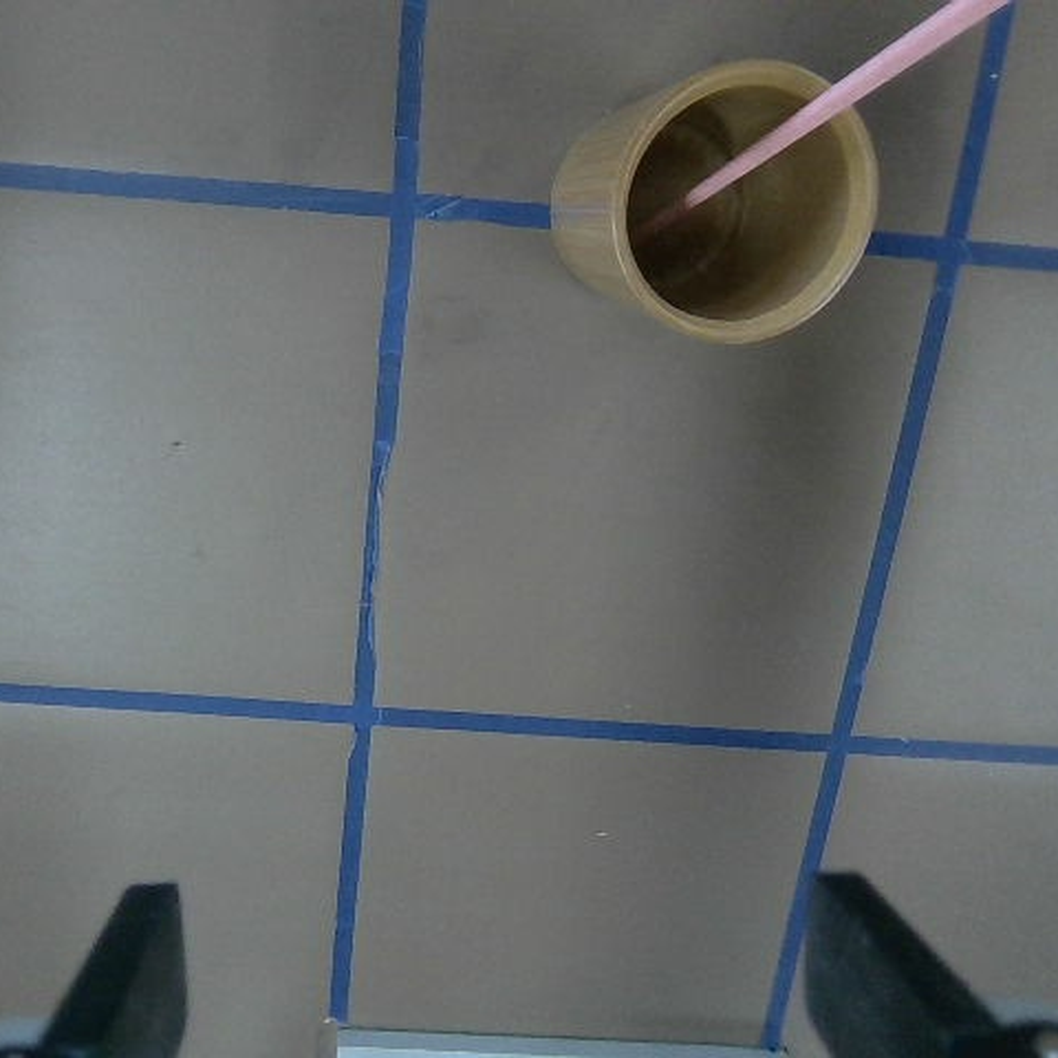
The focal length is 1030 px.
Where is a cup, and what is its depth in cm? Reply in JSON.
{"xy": [757, 258], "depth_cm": 38.6}
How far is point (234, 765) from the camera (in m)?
0.509
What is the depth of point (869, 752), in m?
0.512
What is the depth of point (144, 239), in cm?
43.4
